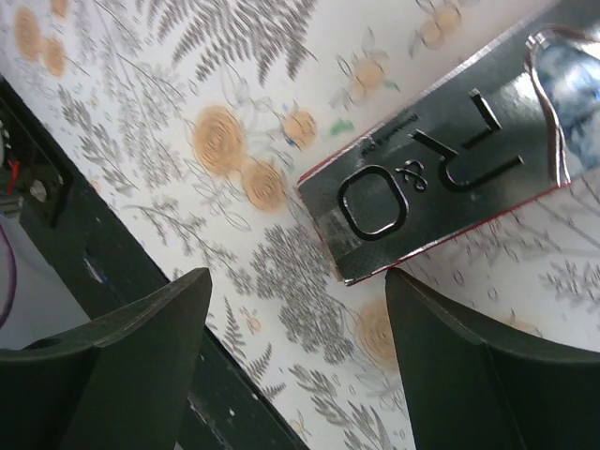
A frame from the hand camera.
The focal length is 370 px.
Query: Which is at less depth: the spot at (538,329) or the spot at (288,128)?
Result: The spot at (538,329)
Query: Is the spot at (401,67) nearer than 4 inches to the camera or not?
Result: No
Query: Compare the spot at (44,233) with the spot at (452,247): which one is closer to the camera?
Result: The spot at (452,247)
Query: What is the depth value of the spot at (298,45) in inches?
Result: 7.0 inches
